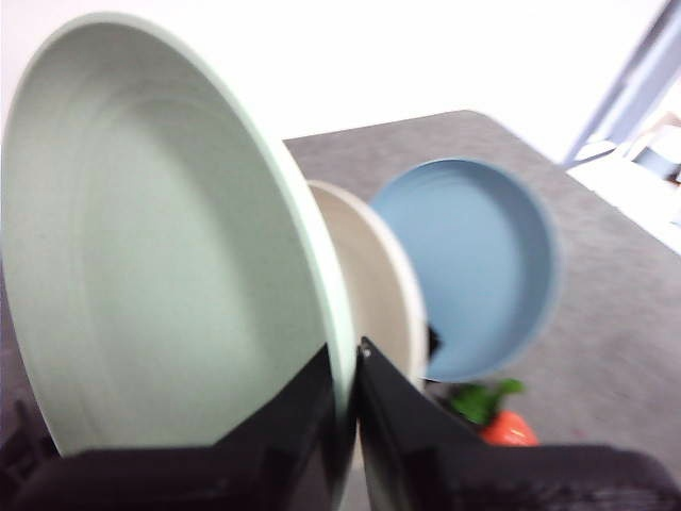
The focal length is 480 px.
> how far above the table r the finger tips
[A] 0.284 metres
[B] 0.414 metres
A
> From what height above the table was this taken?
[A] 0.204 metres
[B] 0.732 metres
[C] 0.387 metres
C
